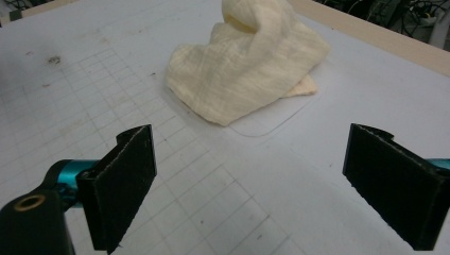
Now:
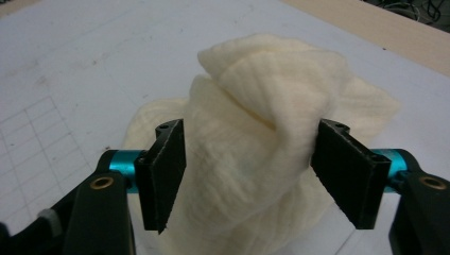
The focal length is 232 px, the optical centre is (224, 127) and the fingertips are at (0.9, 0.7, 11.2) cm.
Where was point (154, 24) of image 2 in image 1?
[180, 11]
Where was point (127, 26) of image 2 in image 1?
[161, 11]
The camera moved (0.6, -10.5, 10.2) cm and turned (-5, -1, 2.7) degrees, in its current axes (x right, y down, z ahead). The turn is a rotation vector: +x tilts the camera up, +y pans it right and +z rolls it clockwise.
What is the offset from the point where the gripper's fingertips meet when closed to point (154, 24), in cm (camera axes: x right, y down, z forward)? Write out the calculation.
In image 1: (180, 11)
Lens distortion: small
With the camera's turn undone = (180, 11) rotated by (5, 1, -2.7) degrees = (176, -13)
Shift in y = -13 - 24 = -37 px
Pixels from centre = -13 - 127 = -140 px
Depth = (focal length * move down - pixels from centre * move ahead) / shift = (232 * (-10.5) - (-140) * 10.2) / (-37) = (-2436 - (-1428)) / (-37) = -1008 / (-37) = 27.2 cm
Right of the camera = (x - centre x) * depth / focal length = (154 - 224) * 27.2 / 232 = -8.2 cm
Down from the camera = (y - centre y) * depth / focal length = (24 - 127) * 27.2 / 232 = -12.1 cm
From the fingertips = (right, down, depth) - fingertips = (-8.2, -12.1, 27.2) - (0.9, 0.7, 11.2) = (-9.1, -12.8, 16.0) cm
Between the fingers? no
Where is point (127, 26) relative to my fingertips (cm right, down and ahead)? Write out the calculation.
In image 1: (161, 11)
Lens distortion: small
With the camera's turn undone = (161, 11) rotated by (5, 1, -2.7) degrees = (156, -12)
Shift in y = -12 - 26 = -38 px
Pixels from centre = -12 - 127 = -139 px
Depth = (focal length * move down - pixels from centre * move ahead) / shift = (232 * (-10.5) - (-139) * 10.2) / (-38) = (-2436 - (-1417.8)) / (-38) = -1018.2 / (-38) = 26.8 cm
Right of the camera ≈ -11.3 cm
Down from the camera ≈ -11.8 cm
From the fingertips = (right, down, depth) - fingertips = (-11.3, -11.8, 26.8) - (0.9, 0.7, 11.2) = (-12.2, -12.5, 15.6) cm
Between the fingers? no
